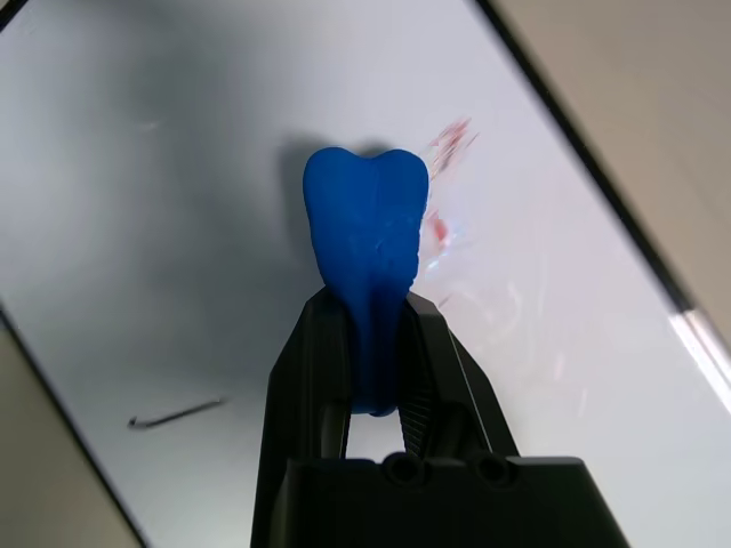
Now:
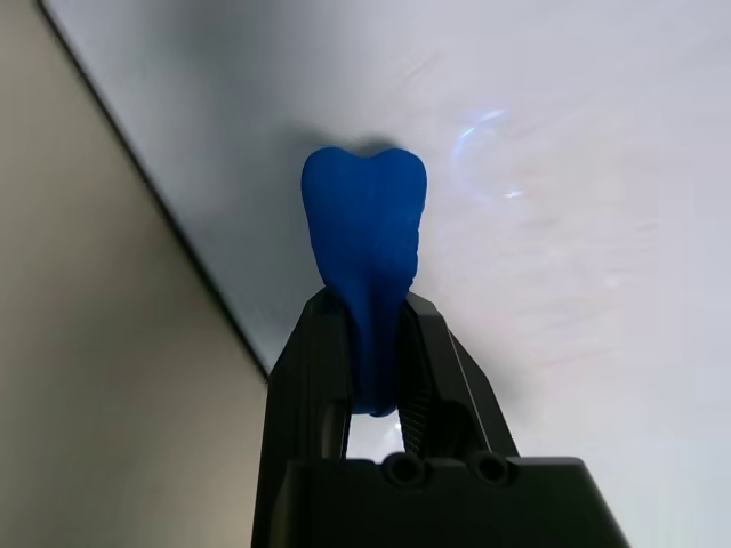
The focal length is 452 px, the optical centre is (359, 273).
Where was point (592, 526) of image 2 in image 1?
on the gripper
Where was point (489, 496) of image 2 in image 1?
on the gripper
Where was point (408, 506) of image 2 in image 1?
on the gripper
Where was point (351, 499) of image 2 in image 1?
on the gripper
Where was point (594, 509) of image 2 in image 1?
on the gripper
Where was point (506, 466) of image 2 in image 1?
on the gripper
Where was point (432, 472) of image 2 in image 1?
on the gripper
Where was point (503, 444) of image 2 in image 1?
on the gripper
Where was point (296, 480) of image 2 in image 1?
on the gripper
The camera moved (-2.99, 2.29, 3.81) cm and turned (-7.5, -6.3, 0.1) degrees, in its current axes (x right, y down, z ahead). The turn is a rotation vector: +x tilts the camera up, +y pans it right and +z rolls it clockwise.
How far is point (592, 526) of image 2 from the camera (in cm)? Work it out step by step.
Same point in image 1: it moves with the camera, so can't triangulate
Depth by eye ≈ 6.1 cm
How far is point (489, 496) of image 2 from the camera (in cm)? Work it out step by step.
Same point in image 1: it moves with the camera, so can't triangulate
Depth by eye ≈ 6.4 cm
